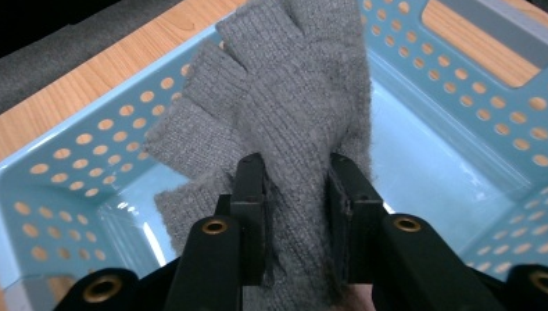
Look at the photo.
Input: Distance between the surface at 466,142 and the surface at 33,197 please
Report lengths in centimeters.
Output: 30.0 cm
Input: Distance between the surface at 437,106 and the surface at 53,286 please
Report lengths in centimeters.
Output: 28.2 cm
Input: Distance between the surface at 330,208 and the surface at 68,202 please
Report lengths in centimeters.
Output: 19.5 cm
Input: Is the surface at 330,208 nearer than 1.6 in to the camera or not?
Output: no
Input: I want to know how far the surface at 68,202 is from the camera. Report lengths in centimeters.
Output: 20.4 cm
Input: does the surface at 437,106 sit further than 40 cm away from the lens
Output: no
